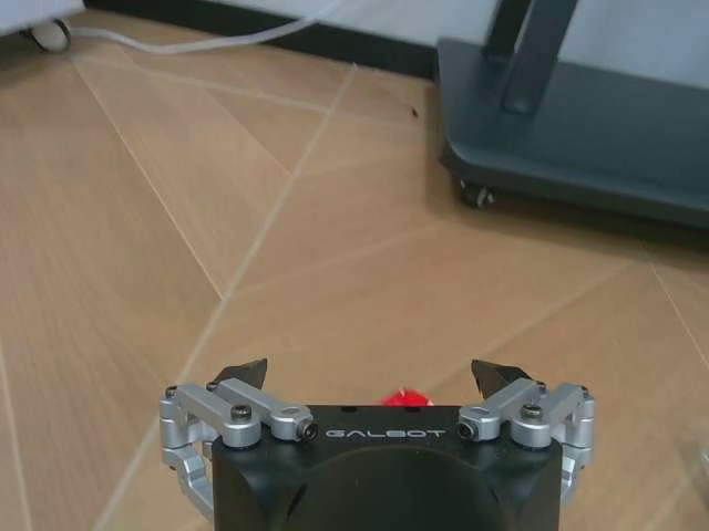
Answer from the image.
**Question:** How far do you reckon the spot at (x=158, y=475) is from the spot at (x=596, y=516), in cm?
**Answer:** ~25.3 cm

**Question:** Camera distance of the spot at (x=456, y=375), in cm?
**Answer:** I'd say 31.5 cm.

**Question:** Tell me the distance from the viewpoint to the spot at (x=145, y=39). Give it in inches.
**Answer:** The depth is 30.3 in.

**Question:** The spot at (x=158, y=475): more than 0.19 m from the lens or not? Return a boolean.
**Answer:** true

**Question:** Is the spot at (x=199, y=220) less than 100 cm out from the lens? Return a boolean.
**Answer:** true

